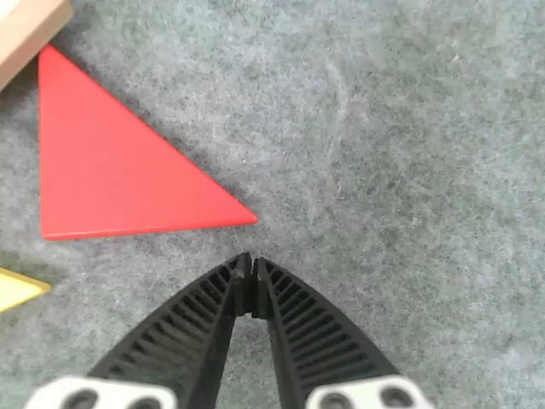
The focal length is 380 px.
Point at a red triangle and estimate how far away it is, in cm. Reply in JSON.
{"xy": [111, 161], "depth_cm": 12.5}
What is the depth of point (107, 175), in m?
0.12
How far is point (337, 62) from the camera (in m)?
0.15
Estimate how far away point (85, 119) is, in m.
0.12
